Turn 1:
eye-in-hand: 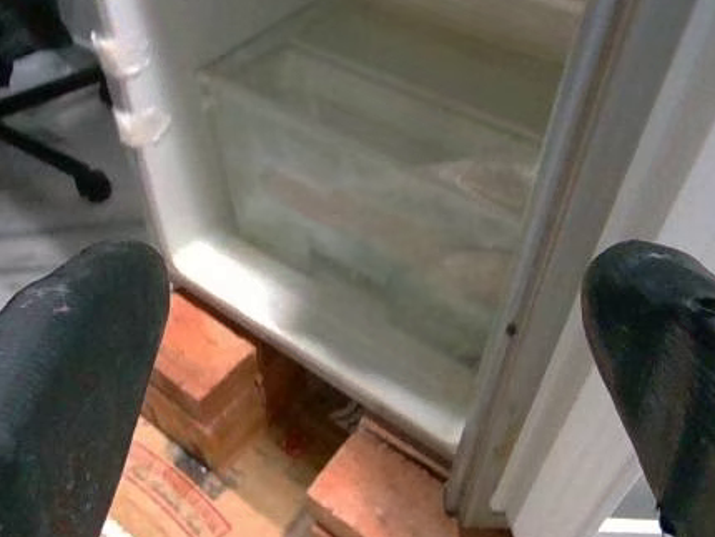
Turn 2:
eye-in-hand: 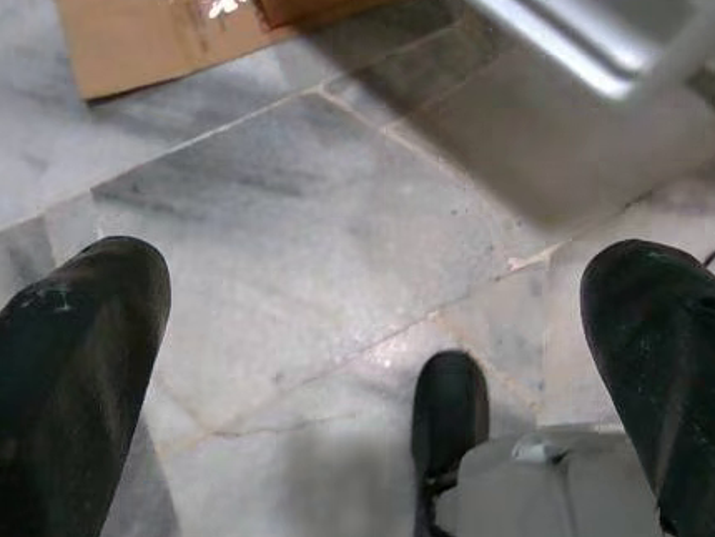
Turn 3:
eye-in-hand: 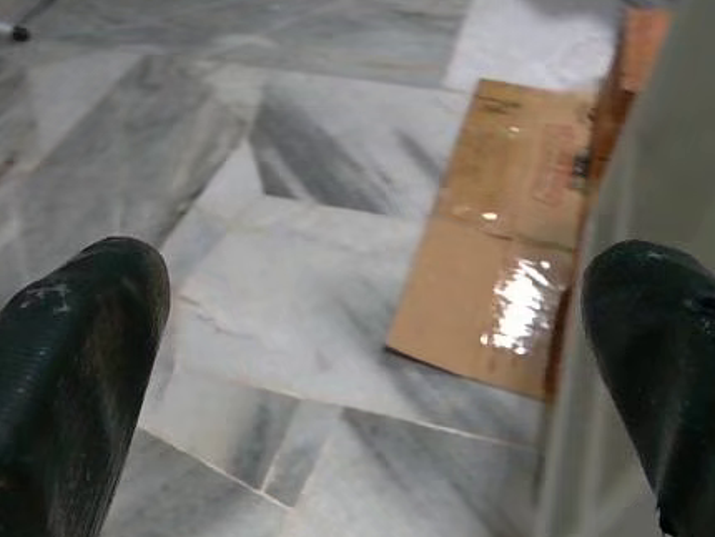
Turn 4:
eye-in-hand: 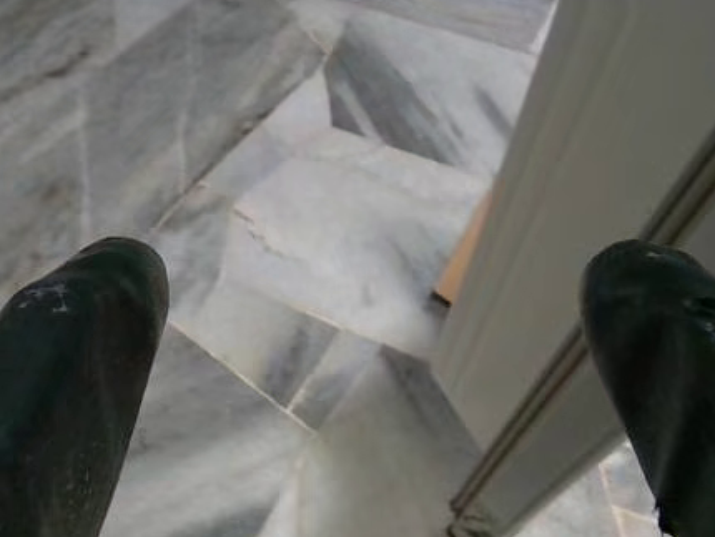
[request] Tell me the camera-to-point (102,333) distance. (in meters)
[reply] about 0.075m
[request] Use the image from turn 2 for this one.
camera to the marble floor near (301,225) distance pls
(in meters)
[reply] about 0.687m
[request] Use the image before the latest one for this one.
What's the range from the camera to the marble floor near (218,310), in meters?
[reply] about 0.956m
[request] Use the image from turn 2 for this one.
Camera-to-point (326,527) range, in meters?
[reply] about 0.638m
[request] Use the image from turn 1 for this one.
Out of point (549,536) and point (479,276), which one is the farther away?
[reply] point (479,276)
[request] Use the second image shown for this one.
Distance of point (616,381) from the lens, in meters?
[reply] about 0.093m
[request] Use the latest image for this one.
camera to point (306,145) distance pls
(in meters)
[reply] about 1.040m
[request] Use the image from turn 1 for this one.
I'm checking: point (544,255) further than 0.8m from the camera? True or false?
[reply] false
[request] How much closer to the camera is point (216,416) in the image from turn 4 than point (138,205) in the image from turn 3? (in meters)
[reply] 0.275m
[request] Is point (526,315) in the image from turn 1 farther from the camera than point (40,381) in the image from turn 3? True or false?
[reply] true
